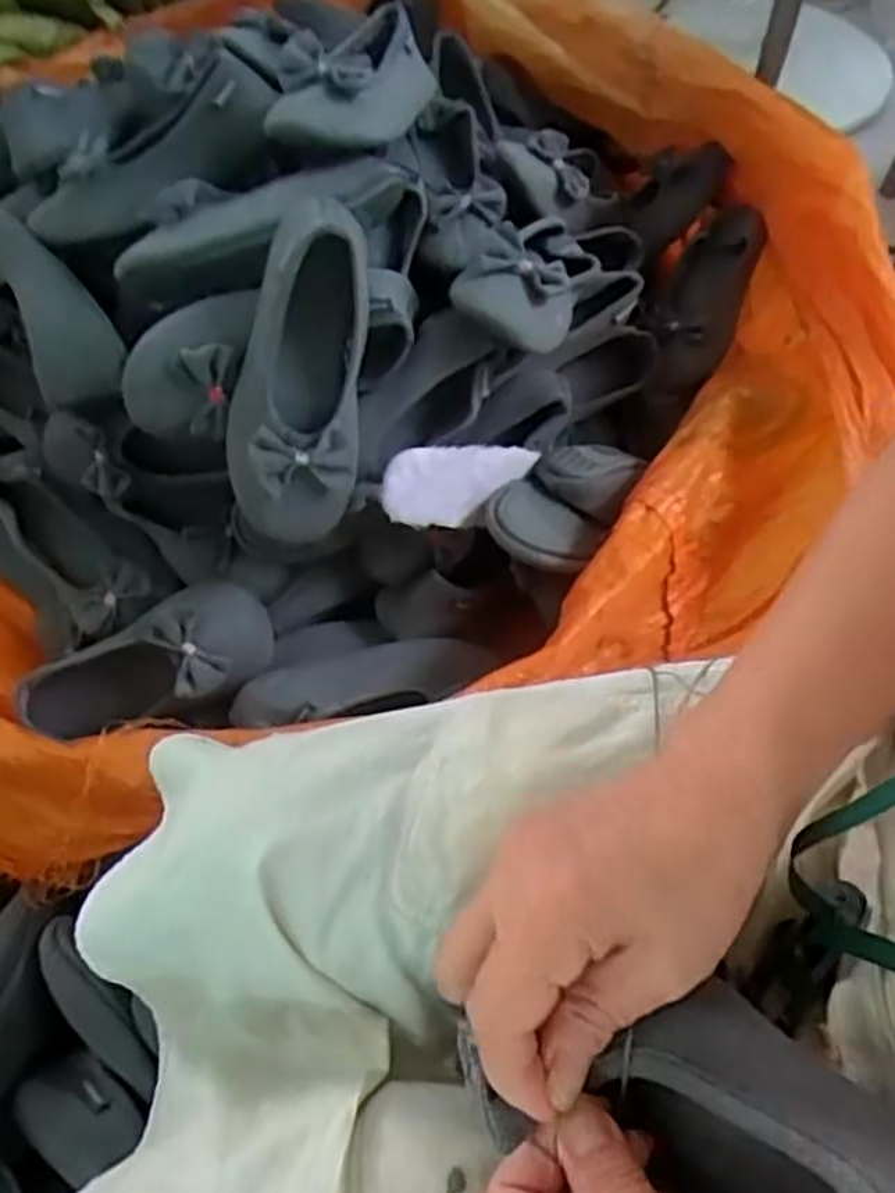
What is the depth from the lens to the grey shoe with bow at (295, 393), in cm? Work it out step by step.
Edge pixels: (310, 199), (284, 545)
Real size across the view ~ 25.8 cm
Size in the image = sqrt((310 - 284)**2 + (545 - 199)**2) = 347 px
Focal length ~ 860 px
Distance from the camera = focal length * real size / size in the image = 860 * 25.8 / 347 = 63.9 cm
